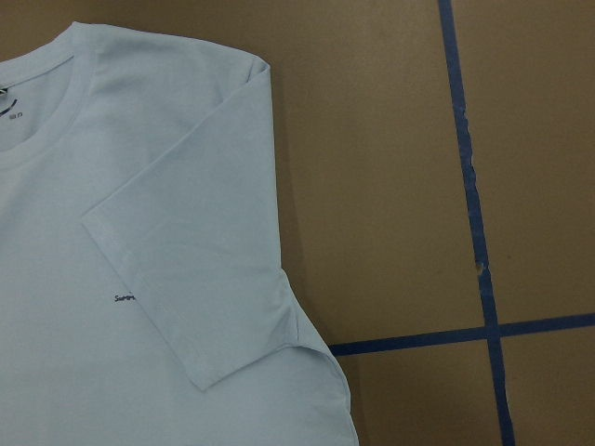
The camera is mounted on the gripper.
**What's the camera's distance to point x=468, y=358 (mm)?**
340 mm, roughly.

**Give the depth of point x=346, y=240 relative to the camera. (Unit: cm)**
I'd estimate 35.1 cm.

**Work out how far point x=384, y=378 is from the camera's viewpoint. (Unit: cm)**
It's roughly 34.6 cm from the lens.

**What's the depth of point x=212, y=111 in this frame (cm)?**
Estimated at 36.3 cm.

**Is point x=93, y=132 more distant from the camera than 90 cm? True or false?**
false

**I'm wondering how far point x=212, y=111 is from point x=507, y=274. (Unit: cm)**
I get 27.4 cm.

